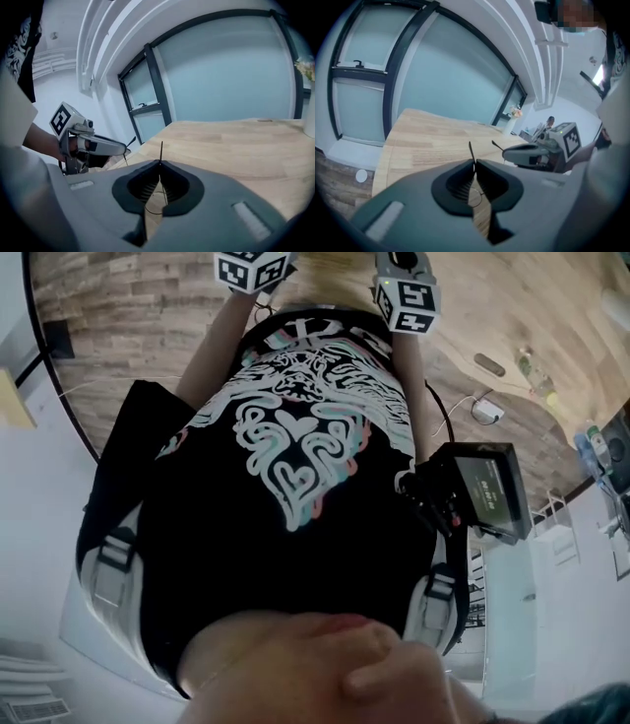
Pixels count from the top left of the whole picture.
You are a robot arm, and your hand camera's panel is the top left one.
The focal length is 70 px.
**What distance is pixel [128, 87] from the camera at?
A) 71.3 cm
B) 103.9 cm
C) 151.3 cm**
C) 151.3 cm

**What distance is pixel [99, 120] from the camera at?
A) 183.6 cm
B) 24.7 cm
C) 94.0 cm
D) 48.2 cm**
A) 183.6 cm

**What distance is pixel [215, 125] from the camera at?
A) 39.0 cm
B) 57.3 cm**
A) 39.0 cm

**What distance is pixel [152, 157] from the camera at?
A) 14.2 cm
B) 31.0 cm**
B) 31.0 cm

